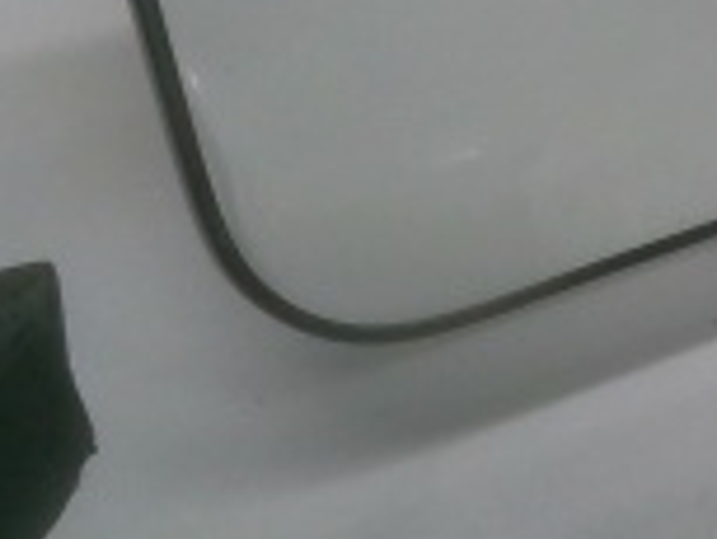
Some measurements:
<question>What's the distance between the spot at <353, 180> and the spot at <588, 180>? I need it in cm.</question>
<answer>4.3</answer>
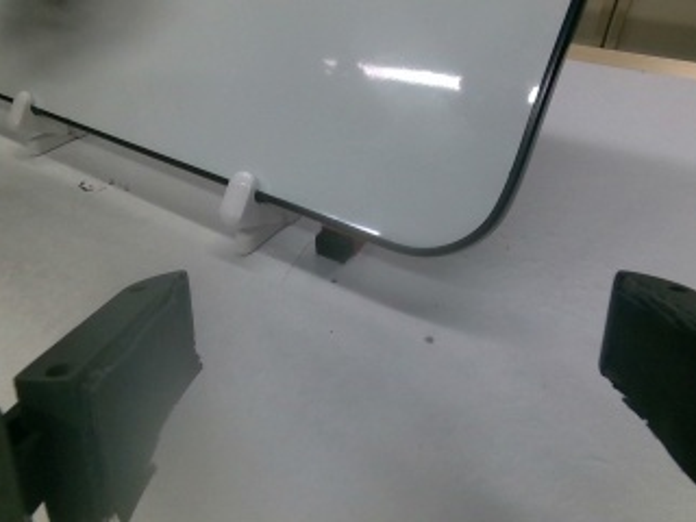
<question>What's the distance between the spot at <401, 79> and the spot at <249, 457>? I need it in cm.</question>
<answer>13.6</answer>
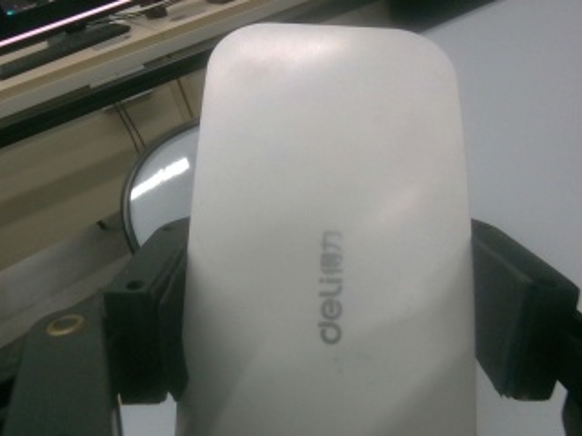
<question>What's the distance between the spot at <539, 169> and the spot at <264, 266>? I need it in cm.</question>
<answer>49.9</answer>
